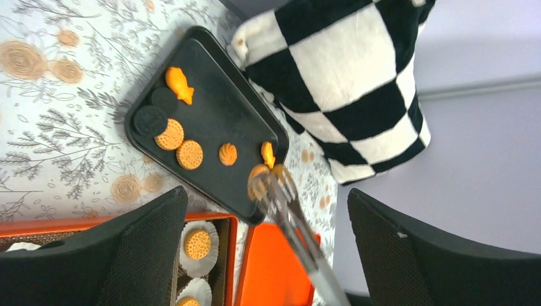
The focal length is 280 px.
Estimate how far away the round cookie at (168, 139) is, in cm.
43.9
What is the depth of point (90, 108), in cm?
34.0
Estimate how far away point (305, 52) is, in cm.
47.8
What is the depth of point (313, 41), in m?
0.468
